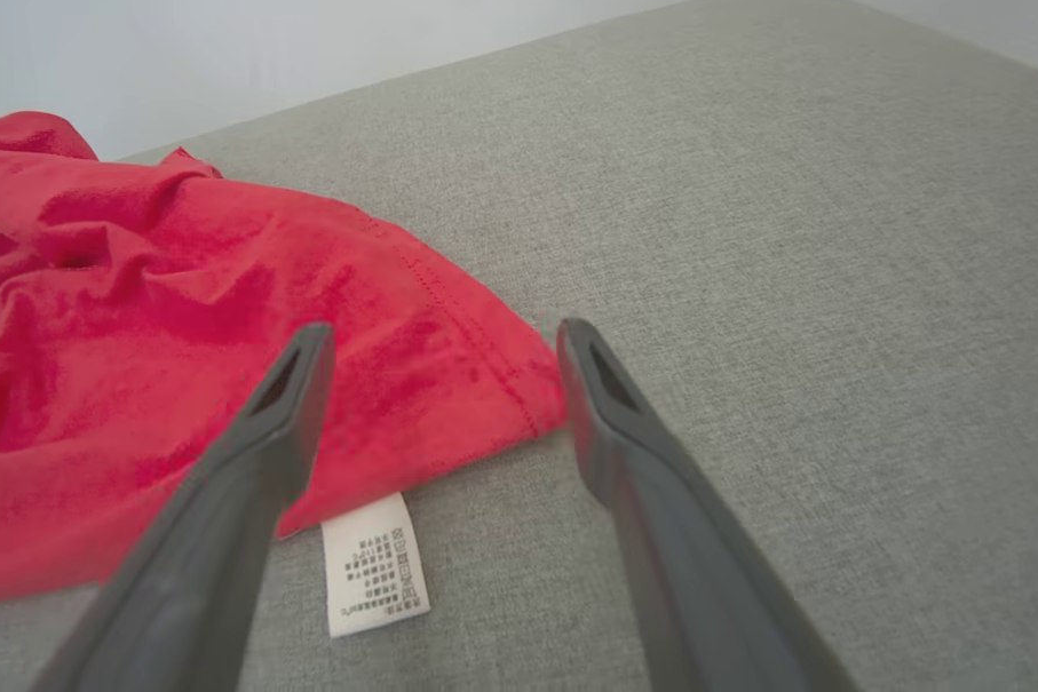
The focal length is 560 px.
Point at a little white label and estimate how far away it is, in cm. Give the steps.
Pixel: (373, 567)
Edge pixels: (354, 510), (382, 626)
Apparent size = √((382 - 354)² + (626 - 510)²) = 119 px
Real size ≈ 3.2 cm
Depth = focal length × real size / apparent size = 560 × 3.2 / 119 = 15.1 cm
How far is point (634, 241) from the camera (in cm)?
21.0
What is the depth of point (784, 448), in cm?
14.9
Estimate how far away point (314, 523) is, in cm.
16.1
